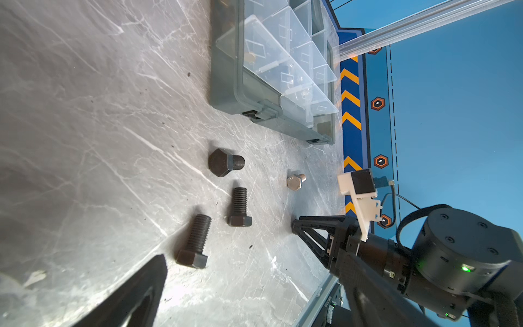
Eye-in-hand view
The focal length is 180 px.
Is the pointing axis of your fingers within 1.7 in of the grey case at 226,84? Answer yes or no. no
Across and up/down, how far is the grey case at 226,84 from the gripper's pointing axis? left by 0.9 in and up by 2.8 in
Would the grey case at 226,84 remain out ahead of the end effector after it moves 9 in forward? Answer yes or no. no
